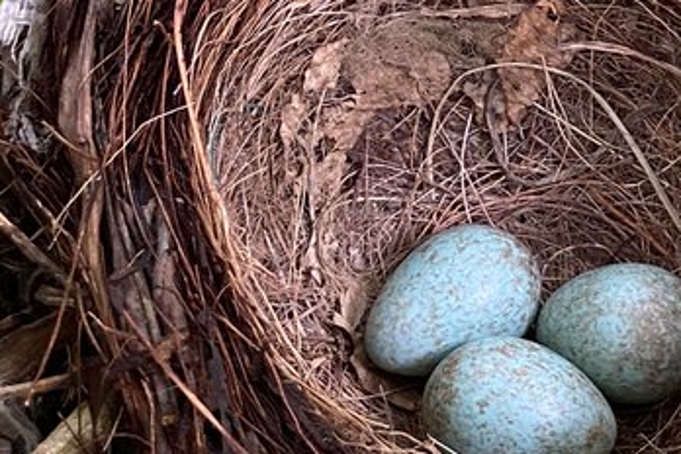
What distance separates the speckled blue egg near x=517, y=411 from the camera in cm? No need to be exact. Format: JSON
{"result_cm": 34}
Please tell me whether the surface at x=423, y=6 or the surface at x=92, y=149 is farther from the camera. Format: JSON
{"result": "surface at x=423, y=6"}
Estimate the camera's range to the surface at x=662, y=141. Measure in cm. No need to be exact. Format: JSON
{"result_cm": 37}
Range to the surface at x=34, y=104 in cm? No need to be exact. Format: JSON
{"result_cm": 26}
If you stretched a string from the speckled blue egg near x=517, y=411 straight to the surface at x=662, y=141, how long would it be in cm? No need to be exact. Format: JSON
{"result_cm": 6}
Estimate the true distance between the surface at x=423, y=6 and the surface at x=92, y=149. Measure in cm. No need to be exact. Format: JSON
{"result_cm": 11}
